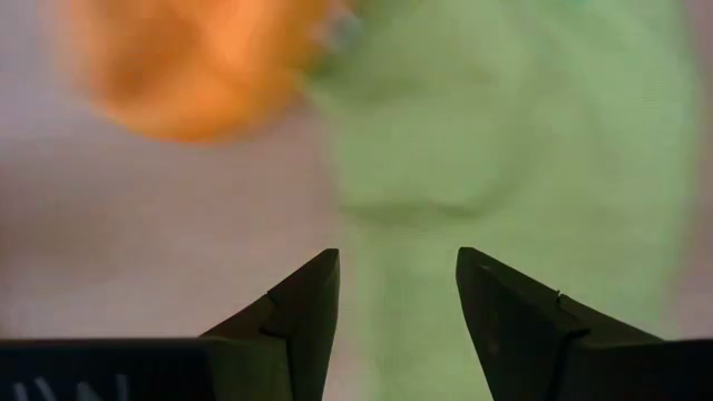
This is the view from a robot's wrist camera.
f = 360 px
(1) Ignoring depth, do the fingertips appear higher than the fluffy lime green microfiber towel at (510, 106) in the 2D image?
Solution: No.
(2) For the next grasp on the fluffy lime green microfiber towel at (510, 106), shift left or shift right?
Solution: Relative to the end effector, the fluffy lime green microfiber towel at (510, 106) falls on the right.
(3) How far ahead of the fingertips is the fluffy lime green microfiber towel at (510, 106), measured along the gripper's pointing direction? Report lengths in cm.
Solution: Only counting the approach direction, the fluffy lime green microfiber towel at (510, 106) is forward of the fingertip plane by 9.6 cm.
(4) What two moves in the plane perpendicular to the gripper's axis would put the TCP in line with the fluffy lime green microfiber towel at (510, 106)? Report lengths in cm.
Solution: The in-plane displacement from the gripper axis to the fluffy lime green microfiber towel at (510, 106) amounts to 6.8 cm to the right and 4.0 cm up.
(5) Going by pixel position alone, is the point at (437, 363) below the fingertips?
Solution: Yes.
